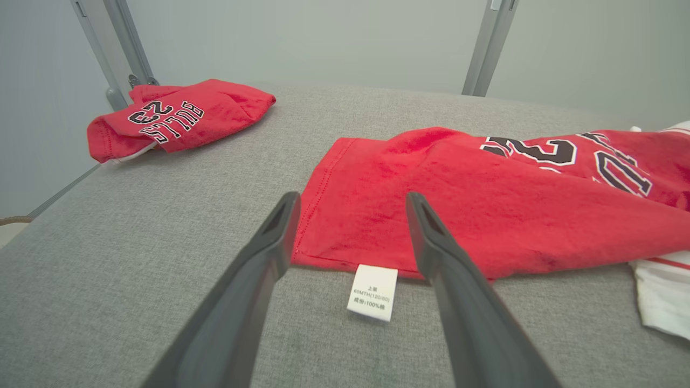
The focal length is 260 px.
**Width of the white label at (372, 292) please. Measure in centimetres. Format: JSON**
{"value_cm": 2.6}

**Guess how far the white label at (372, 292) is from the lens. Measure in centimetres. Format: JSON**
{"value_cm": 16.0}

